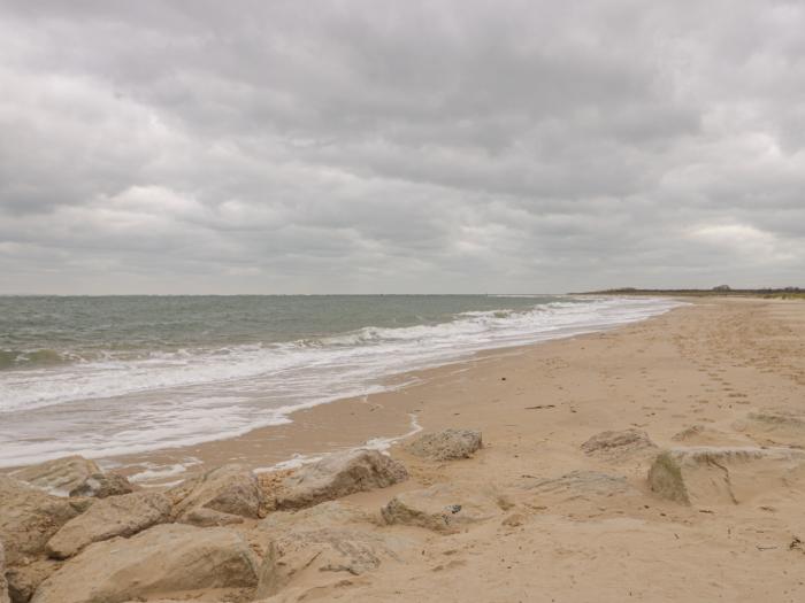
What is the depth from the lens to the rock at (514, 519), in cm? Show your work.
Edges: (502, 519), (526, 519)
Physical size across the view ≈ 19.3 cm
Size in the image = 526 - 502 = 24 px
Focal length ≈ 550 px
Distance from the camera = focal length × physical size / size in the image = 550 × 19.3 / 24 = 442.3 cm
